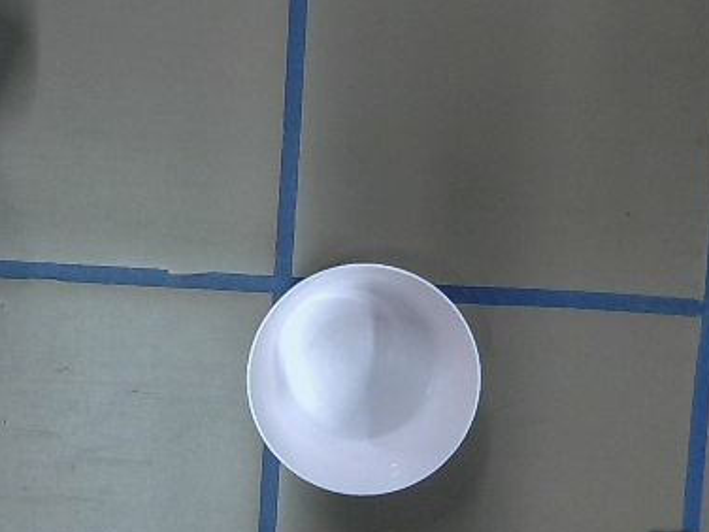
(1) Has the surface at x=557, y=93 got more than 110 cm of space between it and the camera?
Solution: No.
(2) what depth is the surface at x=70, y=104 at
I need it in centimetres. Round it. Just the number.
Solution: 48
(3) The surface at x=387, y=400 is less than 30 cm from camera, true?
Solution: No.
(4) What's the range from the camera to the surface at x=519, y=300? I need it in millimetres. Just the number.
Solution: 496
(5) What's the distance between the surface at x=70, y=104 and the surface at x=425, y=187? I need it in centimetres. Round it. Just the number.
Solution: 20
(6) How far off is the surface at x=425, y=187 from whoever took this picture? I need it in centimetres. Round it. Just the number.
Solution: 49
